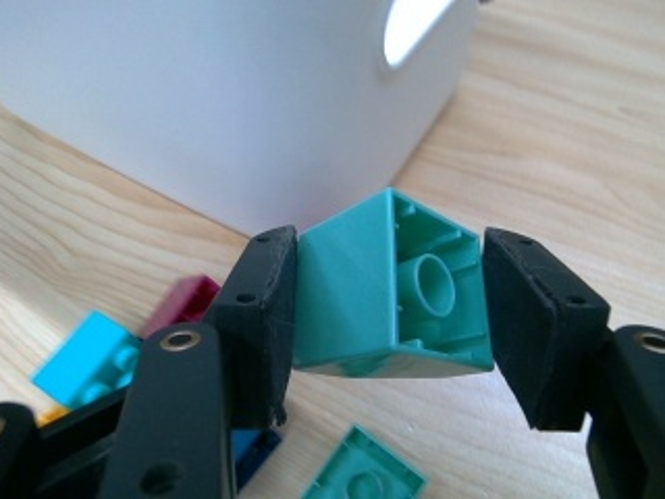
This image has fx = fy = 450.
Need depth of the surface at 641,219 from the camera. No need to be exact. Reply in plain English.
It's 21 cm away.
Need depth of the surface at 591,256 from the camera. No need to be exact. Reply in plain English.
It's 21 cm away.
Need depth of the surface at 614,256 from the camera. No need to be exact. Reply in plain English.
It's 20 cm away.
Need depth of the surface at 427,468 from the camera. No need to be exact. Reply in plain English.
It's 17 cm away.
Need depth of the surface at 603,385 from the camera. No need to be exact. Reply in plain English.
It's 7 cm away.
Need depth of the surface at 252,225 from the camera. No need to be exact. Reply in plain English.
It's 20 cm away.
Can you tell how far the surface at 564,404 is from the camera? No need to be exact. Reply in plain English.
The camera is 7 cm from the surface at 564,404.
Not the pixel distance, the real one: how far is the surface at 603,385 from the surface at 427,468? No need to be exact. Reply in plain English.
About 11 cm, straight-line.
